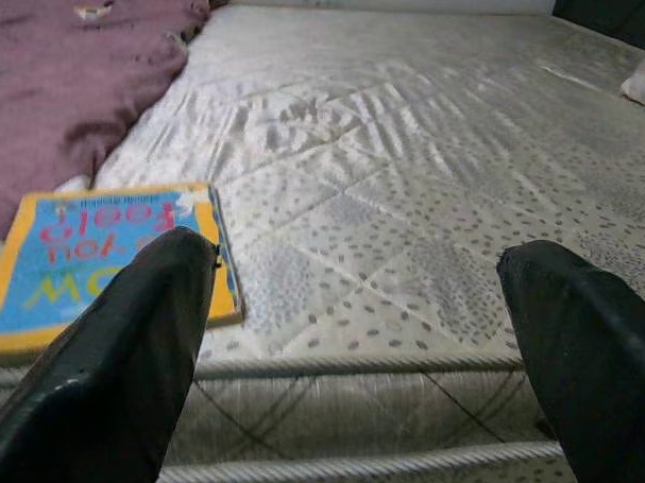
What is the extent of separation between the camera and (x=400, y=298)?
32.8 cm

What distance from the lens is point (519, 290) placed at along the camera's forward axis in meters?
0.094

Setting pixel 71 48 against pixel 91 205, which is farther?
pixel 71 48

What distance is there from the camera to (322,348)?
0.289 metres

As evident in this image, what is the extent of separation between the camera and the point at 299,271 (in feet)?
1.144

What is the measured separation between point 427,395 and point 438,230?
6.65 inches

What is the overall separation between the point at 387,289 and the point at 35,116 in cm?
47.3

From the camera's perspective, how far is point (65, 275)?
1.050 feet

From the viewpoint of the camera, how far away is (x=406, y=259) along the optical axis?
14.40 inches

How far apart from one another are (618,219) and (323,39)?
78.2 cm

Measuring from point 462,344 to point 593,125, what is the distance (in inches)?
20.94

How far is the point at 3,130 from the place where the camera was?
1.589 ft

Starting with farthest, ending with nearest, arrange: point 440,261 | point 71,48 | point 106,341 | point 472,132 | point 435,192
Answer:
point 71,48, point 472,132, point 435,192, point 440,261, point 106,341

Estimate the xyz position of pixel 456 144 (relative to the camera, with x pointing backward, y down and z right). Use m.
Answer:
(-0.559, -0.127, 0.176)

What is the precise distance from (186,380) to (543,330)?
0.071 meters

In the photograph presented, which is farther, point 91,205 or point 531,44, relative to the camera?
point 531,44

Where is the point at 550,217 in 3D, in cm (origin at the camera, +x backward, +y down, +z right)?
(-43.0, -2.5, 23.1)

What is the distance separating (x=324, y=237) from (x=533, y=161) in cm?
31.4

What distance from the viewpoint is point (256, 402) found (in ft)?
0.886

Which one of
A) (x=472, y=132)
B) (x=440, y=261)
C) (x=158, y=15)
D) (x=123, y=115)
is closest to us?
(x=440, y=261)

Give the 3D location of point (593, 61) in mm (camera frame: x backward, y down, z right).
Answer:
(-970, -416, 624)

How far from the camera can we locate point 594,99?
75.2cm
